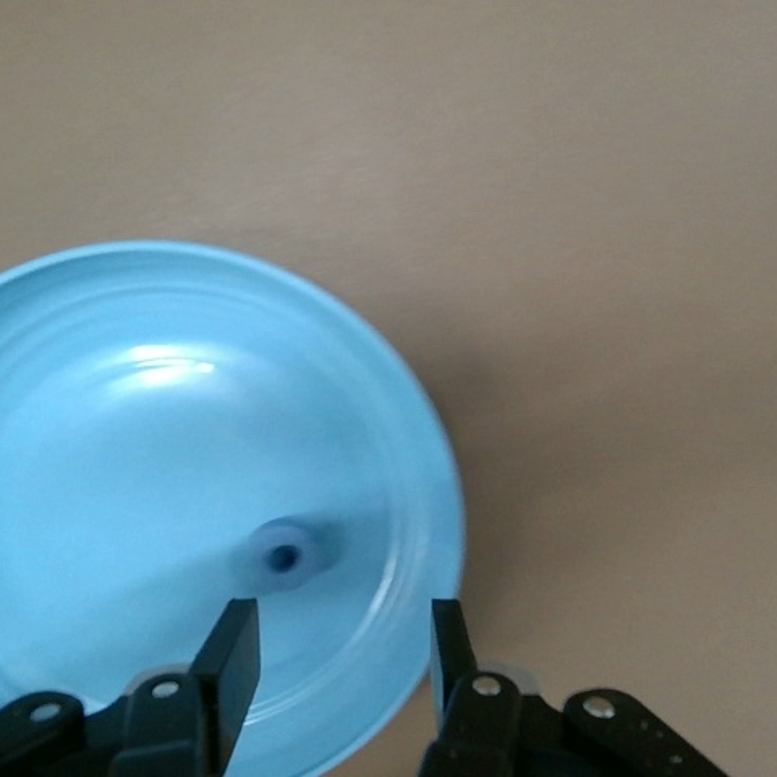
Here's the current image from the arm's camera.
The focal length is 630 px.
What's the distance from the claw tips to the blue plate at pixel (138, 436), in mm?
Roughly 102 millimeters

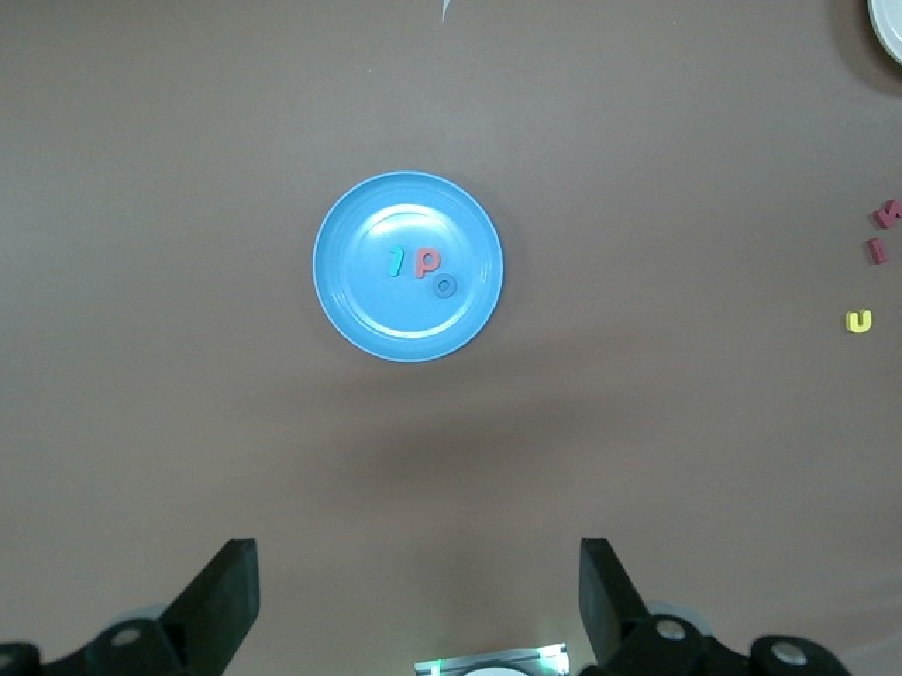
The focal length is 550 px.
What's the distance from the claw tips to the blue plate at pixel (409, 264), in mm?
Roughly 447 millimeters

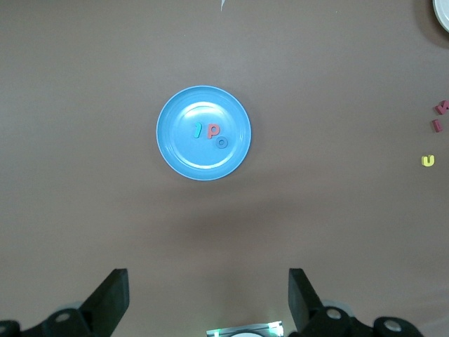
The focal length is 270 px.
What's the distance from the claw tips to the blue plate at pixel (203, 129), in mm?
Roughly 447 millimeters

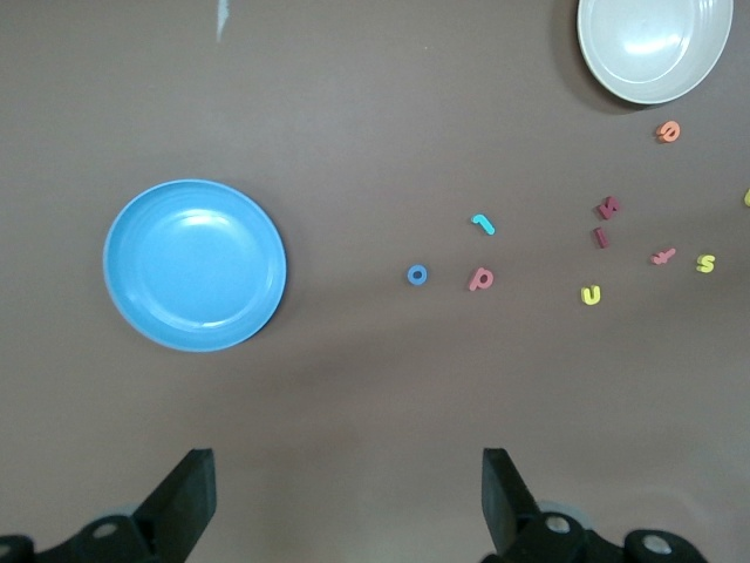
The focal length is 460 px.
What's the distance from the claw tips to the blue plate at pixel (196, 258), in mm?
Roughly 427 millimeters

